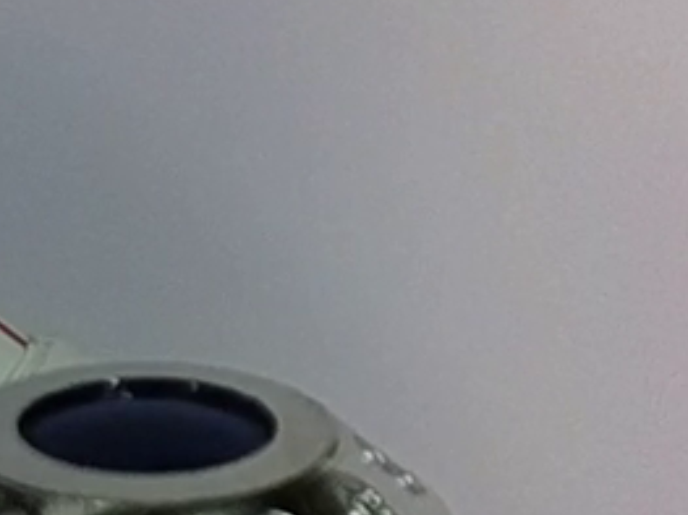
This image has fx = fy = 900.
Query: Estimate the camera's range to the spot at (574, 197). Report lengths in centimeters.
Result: 52 centimeters.
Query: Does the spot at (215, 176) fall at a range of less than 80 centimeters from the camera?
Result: Yes.
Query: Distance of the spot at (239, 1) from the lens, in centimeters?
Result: 53 centimeters.
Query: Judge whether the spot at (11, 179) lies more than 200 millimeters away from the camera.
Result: Yes.
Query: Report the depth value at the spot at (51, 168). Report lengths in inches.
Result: 21 inches.
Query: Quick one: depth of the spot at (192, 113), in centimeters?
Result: 53 centimeters.
